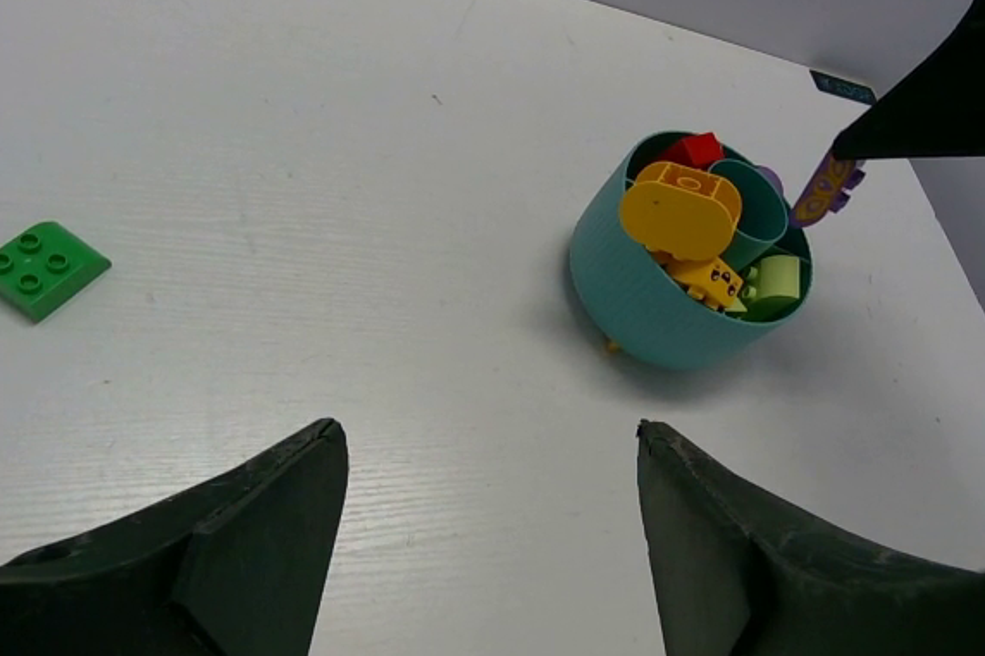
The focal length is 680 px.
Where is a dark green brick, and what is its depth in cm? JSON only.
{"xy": [47, 266], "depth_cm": 32.5}
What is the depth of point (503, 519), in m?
0.390
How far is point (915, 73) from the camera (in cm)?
35.5
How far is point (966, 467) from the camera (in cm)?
58.4
